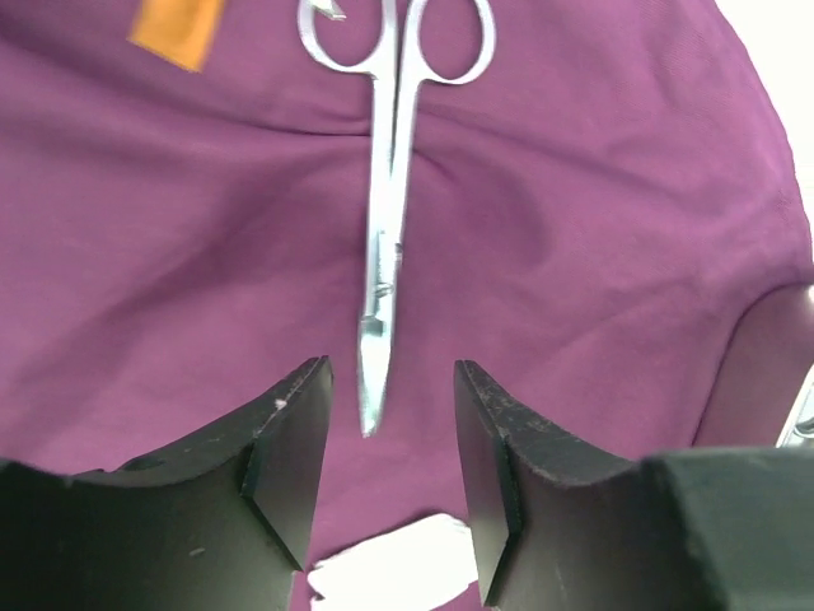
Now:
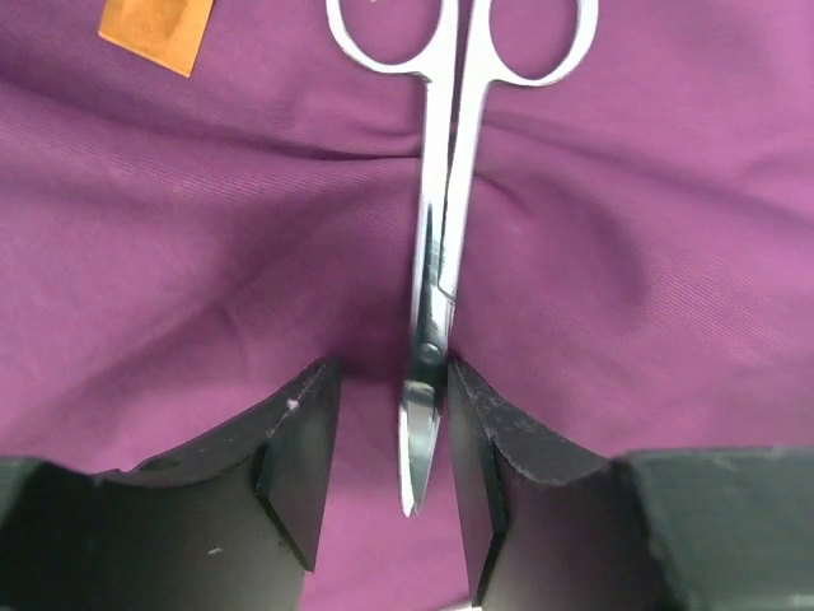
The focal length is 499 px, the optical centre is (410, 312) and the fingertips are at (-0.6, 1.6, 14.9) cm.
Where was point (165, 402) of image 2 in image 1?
[165, 340]
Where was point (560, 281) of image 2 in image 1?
[479, 231]
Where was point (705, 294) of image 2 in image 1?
[588, 238]
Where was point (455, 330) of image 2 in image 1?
[401, 270]
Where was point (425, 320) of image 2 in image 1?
[378, 264]
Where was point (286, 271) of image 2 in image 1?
[268, 222]
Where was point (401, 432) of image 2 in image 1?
[359, 362]
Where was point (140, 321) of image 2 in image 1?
[154, 259]
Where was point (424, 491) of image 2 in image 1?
[381, 410]
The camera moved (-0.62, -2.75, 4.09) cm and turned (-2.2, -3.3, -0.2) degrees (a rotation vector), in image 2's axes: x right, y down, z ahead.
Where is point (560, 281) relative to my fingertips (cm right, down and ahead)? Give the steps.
Match in image 1: (479, 231)
Lens distortion: small
With the camera's turn undone = (479, 231) rotated by (2.2, 3.3, 0.2) degrees = (509, 211)
Disparity in y = 211 - 281 = -70 px
Pixels from centre = 211 - 312 = -101 px
Depth = (focal length * move down - pixels from centre * move ahead) / disparity = (499 * (-2.75) - (-101) * 4.09) / (-70) = (-1372.25 - (-413.09)) / (-70) = -959.16 / (-70) = 13.7 cm
Right of the camera = (x - centre x) * depth / focal length = (560 - 410) * 13.7 / 499 = 4.1 cm
Down from the camera = (y - centre y) * depth / focal length = (281 - 312) * 13.7 / 499 = -0.9 cm
From the fingertips = (right, down, depth) - fingertips = (4.1, -0.9, 13.7) - (-0.6, 1.6, 14.9) = (4.7, -2.5, -1.2) cm
Would closing now pinch that exact spot? no
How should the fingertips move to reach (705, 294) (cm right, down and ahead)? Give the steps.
Match in image 1: (588, 238)
Lens distortion: small
With the camera's turn undone = (588, 238) rotated by (2.2, 3.3, 0.2) degrees = (623, 217)
Disparity in x = 623 - 705 = -82 px
Pixels from centre = 623 - 410 = 213 px
Depth = (focal length * move right - pixels from centre * move ahead) / disparity = (499 * (-0.62) - 213 * 4.09) / (-82) = (-309.38 - 871.17) / (-82) = -1180.55 / (-82) = 14.4 cm
Right of the camera = (x - centre x) * depth / focal length = (705 - 410) * 14.4 / 499 = 8.5 cm
Down from the camera = (y - centre y) * depth / focal length = (294 - 312) * 14.4 / 499 = -0.5 cm
From the fingertips = (right, down, depth) - fingertips = (8.5, -0.5, 14.4) - (-0.6, 1.6, 14.9) = (9.1, -2.1, -0.5) cm
Would closing now pinch that exact spot? no
